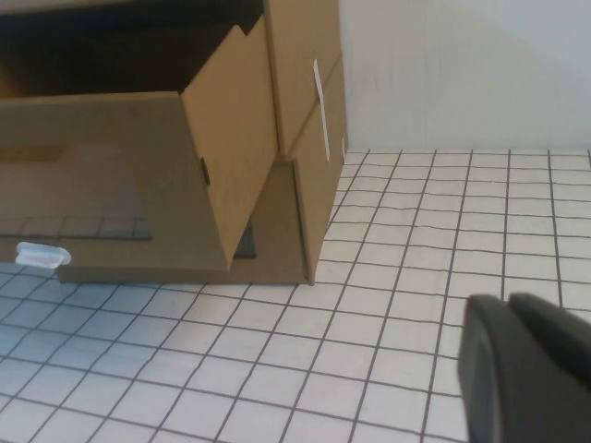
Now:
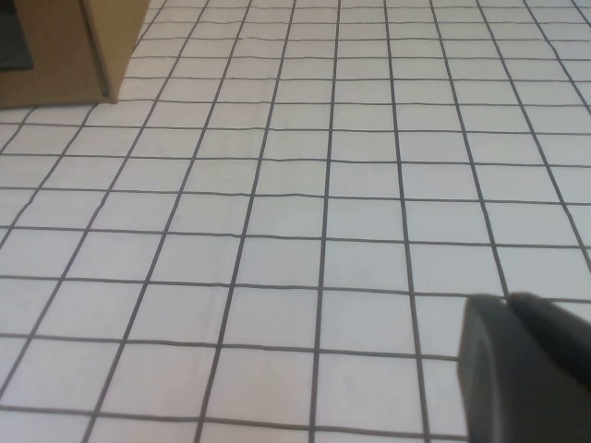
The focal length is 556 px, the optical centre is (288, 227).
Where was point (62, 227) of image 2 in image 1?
[274, 403]
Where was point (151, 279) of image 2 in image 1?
out of view
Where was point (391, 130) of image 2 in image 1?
hidden
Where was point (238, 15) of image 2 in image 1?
[414, 201]
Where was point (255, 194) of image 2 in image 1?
[432, 391]
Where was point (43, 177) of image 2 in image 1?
[259, 352]
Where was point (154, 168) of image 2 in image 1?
[345, 353]
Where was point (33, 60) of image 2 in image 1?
[256, 252]
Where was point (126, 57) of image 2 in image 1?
[321, 242]
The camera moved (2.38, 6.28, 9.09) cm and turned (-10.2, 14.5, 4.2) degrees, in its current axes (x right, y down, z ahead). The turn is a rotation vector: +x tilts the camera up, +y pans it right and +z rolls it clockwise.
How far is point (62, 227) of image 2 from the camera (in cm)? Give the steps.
Same point in image 1: (274, 403)
Lens distortion: small
Corrected for the turn = (274, 403) rotated by (10.2, -14.5, -4.2) degrees = (142, 308)
Disparity in y = 308 - 227 = 81 px
Pixels from centre = 308 - 227 = 81 px
Depth = (focal length * move down - pixels from centre * move ahead) / disparity = (556 * 6.28 - 81 * 9.09) / 81 = (3491.68 - 736.29) / 81 = 2755.39 / 81 = 34.0 cm
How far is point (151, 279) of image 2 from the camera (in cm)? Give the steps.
Same point in image 1: out of view, so can't triangulate
Depth ~ 30.7 cm
